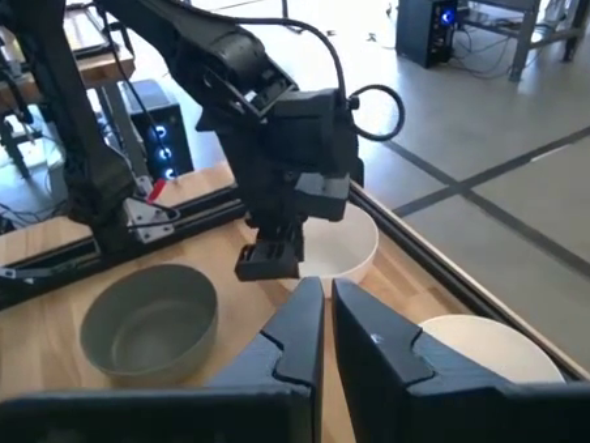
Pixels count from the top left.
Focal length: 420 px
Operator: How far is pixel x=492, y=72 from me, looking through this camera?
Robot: 3.31 m
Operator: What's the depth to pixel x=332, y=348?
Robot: 0.50 m
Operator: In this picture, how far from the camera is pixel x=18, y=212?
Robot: 2.26 m
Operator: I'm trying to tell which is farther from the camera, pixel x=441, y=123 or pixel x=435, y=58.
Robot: Pixel x=435, y=58
